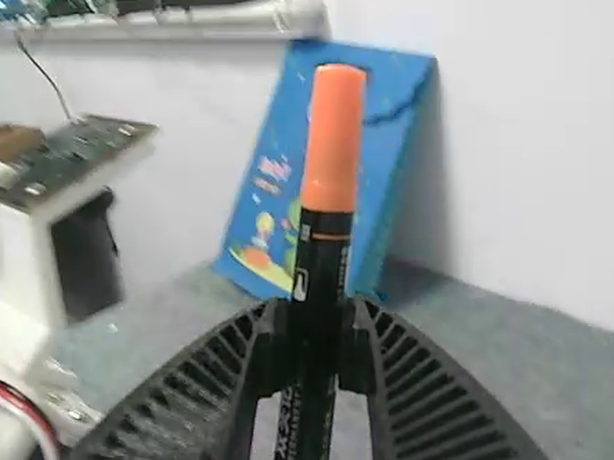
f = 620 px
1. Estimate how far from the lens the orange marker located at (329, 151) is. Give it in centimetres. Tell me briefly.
Somewhere near 12.4 cm.
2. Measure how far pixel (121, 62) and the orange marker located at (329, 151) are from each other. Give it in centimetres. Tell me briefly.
It's about 95.1 cm.
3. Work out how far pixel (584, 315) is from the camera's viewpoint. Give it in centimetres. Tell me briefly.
51.0 cm.
